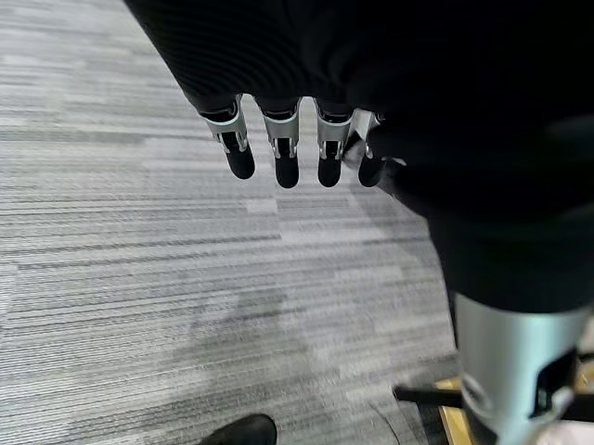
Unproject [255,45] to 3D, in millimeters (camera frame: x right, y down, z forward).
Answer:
(-11, -44, 67)

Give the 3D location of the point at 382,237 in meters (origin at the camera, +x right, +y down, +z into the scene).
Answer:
(0.196, -0.003, 0.717)

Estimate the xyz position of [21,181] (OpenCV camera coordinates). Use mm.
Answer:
(-543, -112, 558)

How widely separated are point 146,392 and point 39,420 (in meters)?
0.140

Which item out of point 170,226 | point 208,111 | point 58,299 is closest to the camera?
point 208,111

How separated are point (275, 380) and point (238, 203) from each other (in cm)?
37.3

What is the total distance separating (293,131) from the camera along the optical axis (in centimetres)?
15.7

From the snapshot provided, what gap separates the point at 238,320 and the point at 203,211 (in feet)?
0.804

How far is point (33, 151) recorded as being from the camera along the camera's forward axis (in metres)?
0.592

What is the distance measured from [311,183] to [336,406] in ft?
1.629

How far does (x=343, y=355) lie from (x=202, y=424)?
264 mm

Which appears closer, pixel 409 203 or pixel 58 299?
pixel 409 203

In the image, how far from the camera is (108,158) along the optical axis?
625 millimetres

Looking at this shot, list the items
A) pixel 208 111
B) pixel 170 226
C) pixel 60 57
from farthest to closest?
pixel 60 57
pixel 170 226
pixel 208 111

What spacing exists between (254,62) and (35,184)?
707 millimetres

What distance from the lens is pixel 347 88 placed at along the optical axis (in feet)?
0.210

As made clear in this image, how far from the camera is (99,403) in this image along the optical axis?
434 mm

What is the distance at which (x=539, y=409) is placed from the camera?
0.270ft

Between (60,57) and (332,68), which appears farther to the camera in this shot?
(60,57)

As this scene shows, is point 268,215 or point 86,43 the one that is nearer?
point 268,215

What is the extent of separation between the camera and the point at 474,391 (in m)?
0.091

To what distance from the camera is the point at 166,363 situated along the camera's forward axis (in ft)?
1.564

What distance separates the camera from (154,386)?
460 mm
